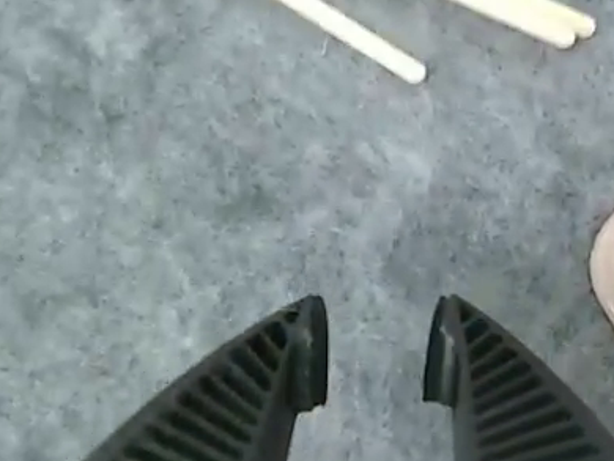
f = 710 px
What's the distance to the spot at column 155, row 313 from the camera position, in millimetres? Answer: It's about 177 millimetres away.
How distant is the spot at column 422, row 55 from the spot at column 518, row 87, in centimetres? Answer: 2.7 centimetres
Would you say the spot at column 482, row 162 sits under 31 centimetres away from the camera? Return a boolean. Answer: true
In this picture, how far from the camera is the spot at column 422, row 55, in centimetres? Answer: It's about 18.8 centimetres away.
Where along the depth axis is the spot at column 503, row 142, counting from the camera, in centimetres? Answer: About 18.6 centimetres from the camera.
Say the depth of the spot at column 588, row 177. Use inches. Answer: That's 7.3 inches.
